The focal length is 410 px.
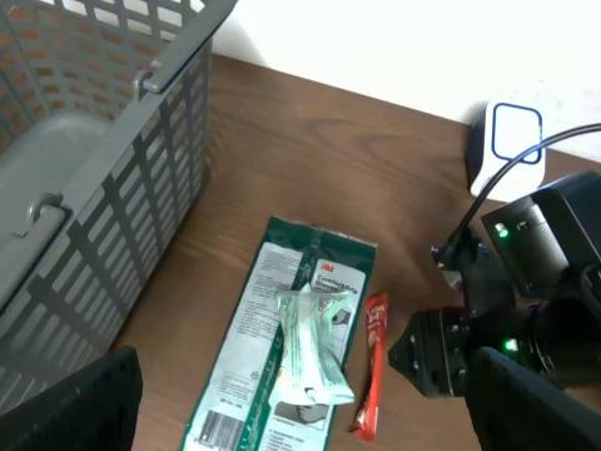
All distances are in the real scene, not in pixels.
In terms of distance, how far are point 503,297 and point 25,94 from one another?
56.1cm

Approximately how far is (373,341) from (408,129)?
13.55 inches

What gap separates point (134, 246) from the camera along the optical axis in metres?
0.341

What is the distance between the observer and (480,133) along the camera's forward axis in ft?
1.891

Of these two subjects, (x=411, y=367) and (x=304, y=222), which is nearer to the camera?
(x=411, y=367)

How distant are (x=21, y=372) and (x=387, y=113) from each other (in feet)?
1.895

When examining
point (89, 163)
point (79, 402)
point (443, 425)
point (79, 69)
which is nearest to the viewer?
point (79, 402)

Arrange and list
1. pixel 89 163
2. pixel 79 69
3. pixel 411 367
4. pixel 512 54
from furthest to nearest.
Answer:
pixel 512 54
pixel 79 69
pixel 411 367
pixel 89 163

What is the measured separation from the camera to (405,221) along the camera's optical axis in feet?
1.810

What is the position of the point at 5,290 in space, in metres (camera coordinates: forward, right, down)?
(0.166, -0.122, 0.027)

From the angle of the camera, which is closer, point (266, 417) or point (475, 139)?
point (266, 417)

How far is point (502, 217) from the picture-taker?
0.238 m

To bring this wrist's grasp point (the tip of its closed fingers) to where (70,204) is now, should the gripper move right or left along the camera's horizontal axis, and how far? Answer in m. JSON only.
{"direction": "left", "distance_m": 0.112}

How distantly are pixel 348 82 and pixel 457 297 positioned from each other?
0.374 m

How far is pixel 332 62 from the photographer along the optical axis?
24.80 inches

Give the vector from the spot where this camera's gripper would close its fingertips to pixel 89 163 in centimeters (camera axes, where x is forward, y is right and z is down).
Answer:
(11.8, -11.0, -6.7)

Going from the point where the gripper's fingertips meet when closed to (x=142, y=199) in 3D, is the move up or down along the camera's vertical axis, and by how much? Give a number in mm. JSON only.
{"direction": "up", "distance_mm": 54}

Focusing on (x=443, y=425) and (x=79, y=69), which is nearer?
(x=443, y=425)

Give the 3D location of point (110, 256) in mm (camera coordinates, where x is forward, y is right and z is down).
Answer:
(296, -139, 22)

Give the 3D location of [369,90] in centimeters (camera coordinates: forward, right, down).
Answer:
(65.7, 11.2, -21.8)

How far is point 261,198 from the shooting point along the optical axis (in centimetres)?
54.1

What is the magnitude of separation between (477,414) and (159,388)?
1.285ft

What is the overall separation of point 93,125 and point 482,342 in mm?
514

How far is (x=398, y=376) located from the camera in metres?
0.449

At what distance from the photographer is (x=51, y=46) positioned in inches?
17.55

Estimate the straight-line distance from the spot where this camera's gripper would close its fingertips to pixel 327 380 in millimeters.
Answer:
322

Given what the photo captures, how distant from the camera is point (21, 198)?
475mm
